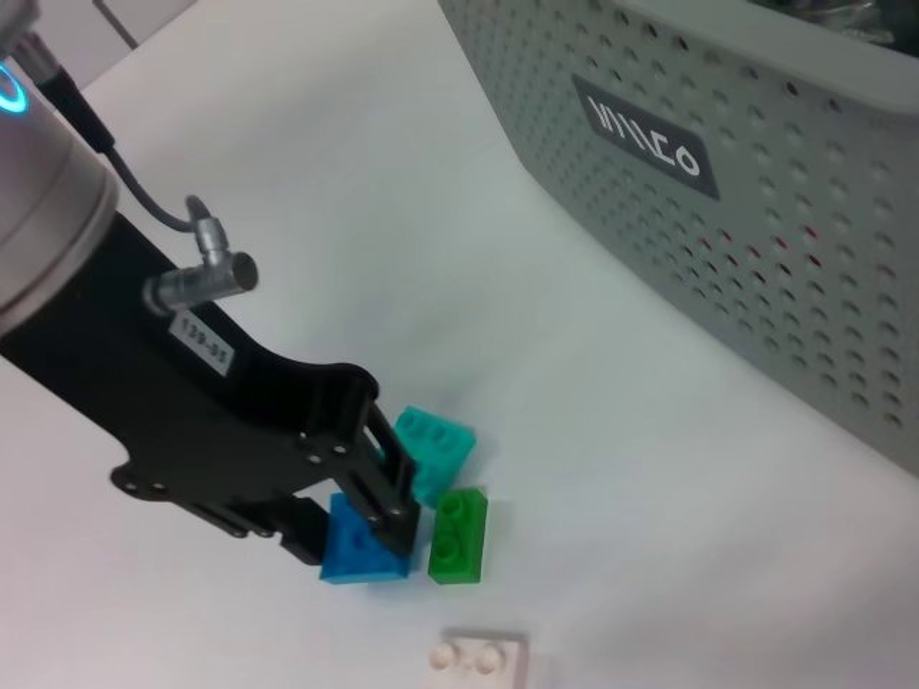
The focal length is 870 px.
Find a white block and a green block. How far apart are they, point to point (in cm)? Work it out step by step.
White block: at (461, 661), depth: about 27.2 cm
Green block: at (454, 563), depth: about 29.2 cm
Gap across the image: about 2.5 cm
Depth gap = 29.2 - 27.2 = 2.0 cm
Total distance = sqrt(gap across the image^2 + depth gap^2) = sqrt(2.5^2 + 2.0^2) = 3.2 cm
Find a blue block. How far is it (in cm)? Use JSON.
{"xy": [355, 559], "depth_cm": 30.2}
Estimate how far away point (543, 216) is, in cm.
38.1
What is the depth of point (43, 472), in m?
0.42
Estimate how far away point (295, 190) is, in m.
0.47
